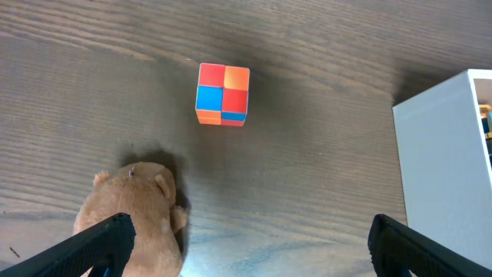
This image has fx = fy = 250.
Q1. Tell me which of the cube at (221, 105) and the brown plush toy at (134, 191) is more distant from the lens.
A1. The cube

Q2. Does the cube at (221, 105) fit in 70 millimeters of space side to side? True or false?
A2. True

